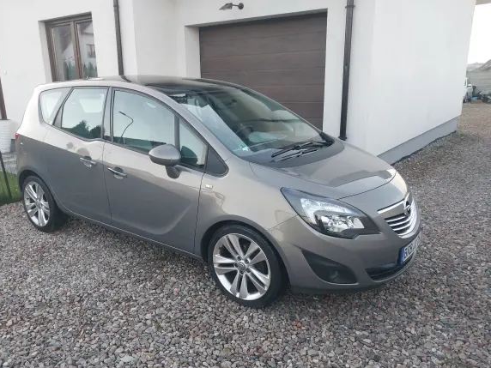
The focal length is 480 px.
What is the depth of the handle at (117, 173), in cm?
387.2
